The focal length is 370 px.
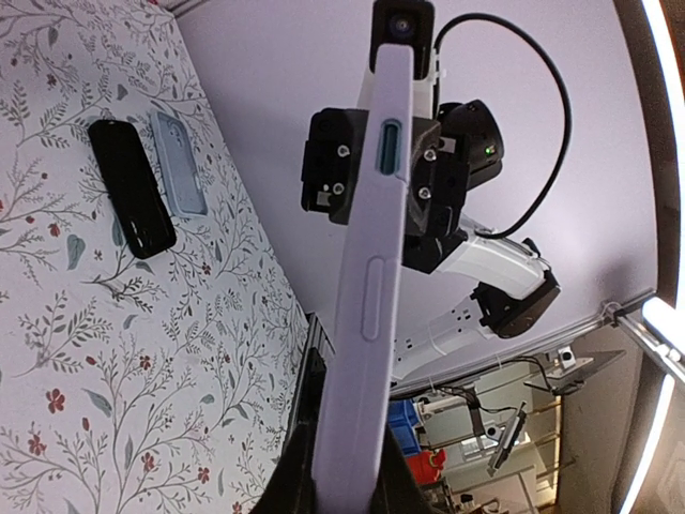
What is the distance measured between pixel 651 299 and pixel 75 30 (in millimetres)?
1134

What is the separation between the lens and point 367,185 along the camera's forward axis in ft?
0.28

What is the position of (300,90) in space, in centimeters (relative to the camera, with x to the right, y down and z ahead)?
(-7.6, -31.1, 65.4)

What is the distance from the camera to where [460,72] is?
63.3cm

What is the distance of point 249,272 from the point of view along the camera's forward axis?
573mm

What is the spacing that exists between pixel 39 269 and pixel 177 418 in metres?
0.18

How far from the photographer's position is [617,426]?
2.91 metres

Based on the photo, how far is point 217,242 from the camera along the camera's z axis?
0.50m

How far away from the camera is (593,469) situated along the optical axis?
3.38m

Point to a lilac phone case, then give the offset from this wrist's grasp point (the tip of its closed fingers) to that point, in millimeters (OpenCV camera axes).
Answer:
(369, 301), offset (6, -41, -17)

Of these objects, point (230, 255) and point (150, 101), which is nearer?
point (150, 101)

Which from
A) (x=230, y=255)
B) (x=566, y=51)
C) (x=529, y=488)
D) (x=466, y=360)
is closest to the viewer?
(x=230, y=255)

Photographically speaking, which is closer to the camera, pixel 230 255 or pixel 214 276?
pixel 214 276

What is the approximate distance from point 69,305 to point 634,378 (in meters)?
4.06

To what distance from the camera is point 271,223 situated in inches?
29.15

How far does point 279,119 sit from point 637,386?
386.7cm

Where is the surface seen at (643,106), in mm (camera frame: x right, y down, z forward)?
(730, -349, 617)

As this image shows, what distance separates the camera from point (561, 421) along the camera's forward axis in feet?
15.10
